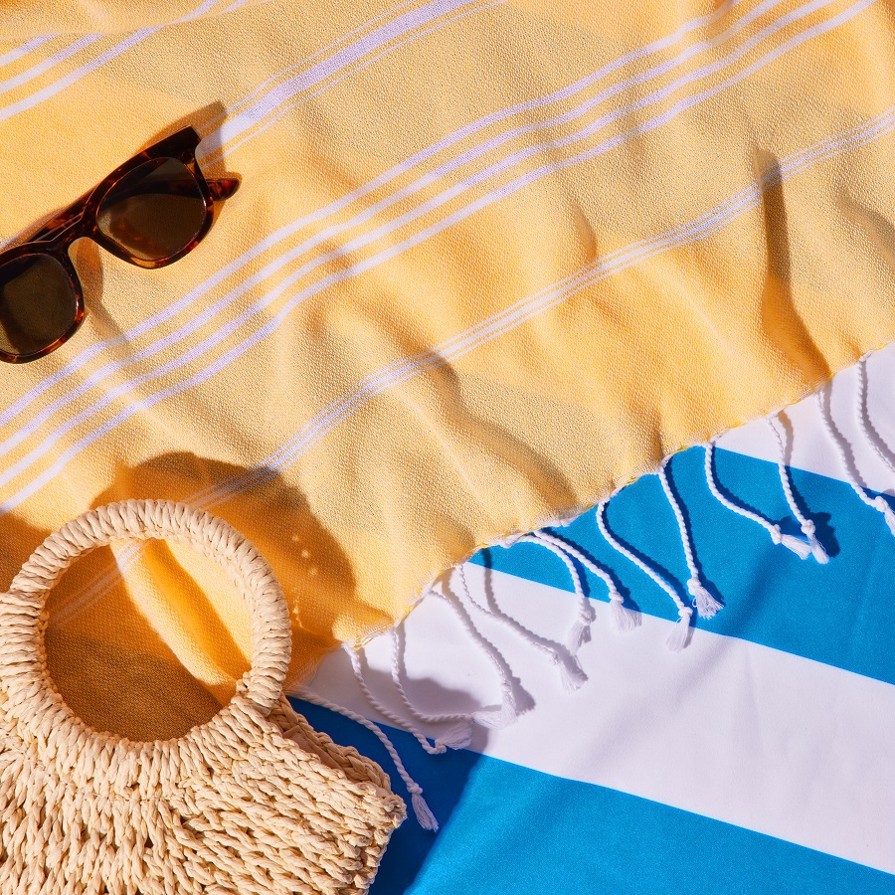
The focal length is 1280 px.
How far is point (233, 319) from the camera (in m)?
0.631
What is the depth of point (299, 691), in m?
0.637
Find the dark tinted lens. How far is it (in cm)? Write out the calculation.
Pixel: (153, 210)
Edge pixels: (107, 237), (198, 184)
Span in pixels = sqrt((198 - 107)^2 + (237 - 184)^2) = 105 px
Real span ≈ 5.1 cm
Depth = focal length * real span / span in pixels = 1280 * 5.1 / 105 = 62.2 cm
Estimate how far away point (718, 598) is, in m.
0.640
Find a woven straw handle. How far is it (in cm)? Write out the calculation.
Pixel: (191, 534)
Edge pixels: (50, 536), (288, 618)
Span in pixels = sqrt((288 - 50)^2 + (618 - 536)^2) = 252 px
Real span ≈ 11.8 cm
Depth = focal length * real span / span in pixels = 1280 * 11.8 / 252 = 59.9 cm
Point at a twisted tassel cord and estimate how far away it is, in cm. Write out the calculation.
Pixel: (686, 539)
Edge pixels: (662, 461), (708, 617)
Span in pixels = sqrt((708 - 662)^2 + (617 - 461)^2) = 163 px
Real span ≈ 8.1 cm
Depth = focal length * real span / span in pixels = 1280 * 8.1 / 163 = 63.6 cm
